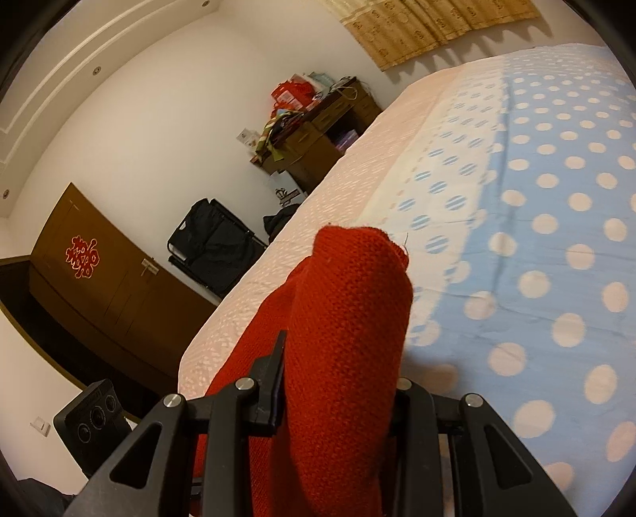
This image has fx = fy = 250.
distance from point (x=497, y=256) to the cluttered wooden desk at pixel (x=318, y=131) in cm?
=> 181.6 centimetres
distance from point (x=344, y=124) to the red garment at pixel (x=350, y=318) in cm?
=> 229.8 centimetres
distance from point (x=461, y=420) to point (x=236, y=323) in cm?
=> 48.7 centimetres
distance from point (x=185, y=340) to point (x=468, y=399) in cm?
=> 213.3 centimetres
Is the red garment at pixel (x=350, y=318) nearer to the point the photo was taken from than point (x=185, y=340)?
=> yes
